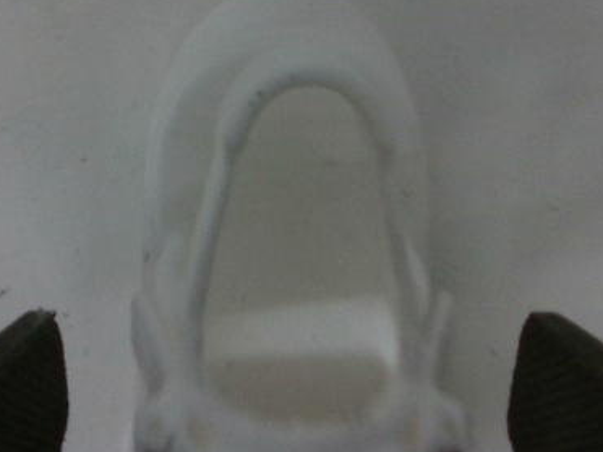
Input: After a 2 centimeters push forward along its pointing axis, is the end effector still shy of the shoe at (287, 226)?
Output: yes
